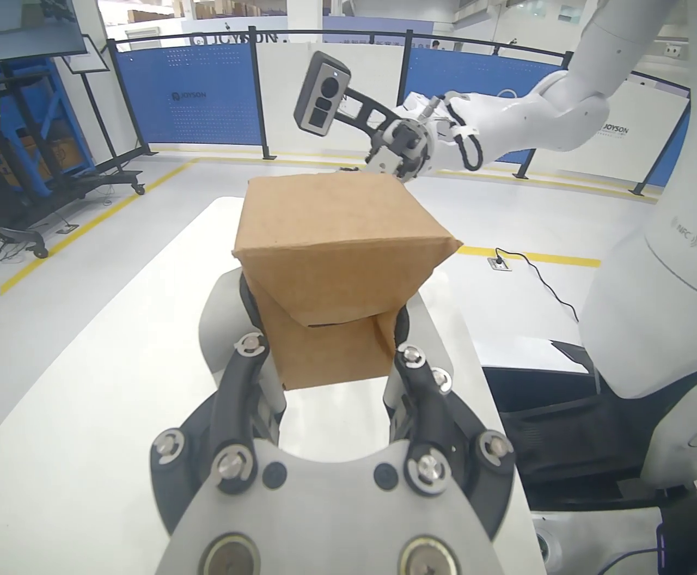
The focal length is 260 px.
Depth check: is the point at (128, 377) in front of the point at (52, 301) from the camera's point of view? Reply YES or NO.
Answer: YES.
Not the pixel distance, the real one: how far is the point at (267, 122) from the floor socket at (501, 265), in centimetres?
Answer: ~275.8 centimeters.
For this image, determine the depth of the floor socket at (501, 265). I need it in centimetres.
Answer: ~160.5 centimeters.
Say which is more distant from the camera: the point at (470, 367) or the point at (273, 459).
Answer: The point at (470, 367).
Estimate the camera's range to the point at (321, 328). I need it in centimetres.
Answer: ~11.4 centimeters.
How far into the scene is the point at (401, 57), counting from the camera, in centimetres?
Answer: ~230.6 centimeters.
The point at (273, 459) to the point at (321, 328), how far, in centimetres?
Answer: ~5.9 centimeters.
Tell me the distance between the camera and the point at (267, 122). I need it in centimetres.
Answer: ~282.0 centimeters.
